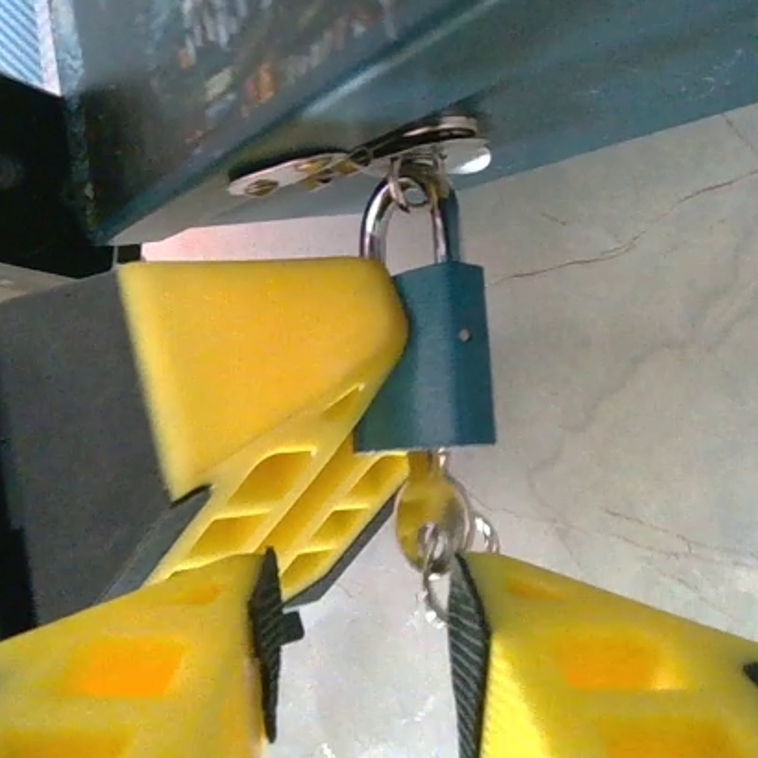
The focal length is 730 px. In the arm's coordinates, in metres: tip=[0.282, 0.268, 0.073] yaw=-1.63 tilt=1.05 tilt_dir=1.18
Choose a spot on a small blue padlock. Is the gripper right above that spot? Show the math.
Small blue padlock: at (435, 402)
Going straight down, the gripper lands at: (678, 483)
Gap right in the image ≈ 0.001 m
Gap up in the image ≈ 0.023 m
Image right, in the arm's axes = (cos(yaw), sin(yaw)) = (cos(-1.63), sin(-1.63)) = (-0.059, -0.998)
Image up, in the arm's axes = (-sin(yaw), cos(yaw)) = (0.998, -0.059)
Move = gap right × image right + gap up × image up = 0.001 × (-0.059, -0.998) + 0.023 × (0.998, -0.059) = (0.023, -0.002) m
Goal = tip + move = (0.282, 0.268) + (0.023, -0.002) = (0.305, 0.266) m
Distance to move = √(0.023² + (-0.002)²) = 0.023 m
Lined up (within 0.02 m)? 0.023 ≥ 0.02, so no
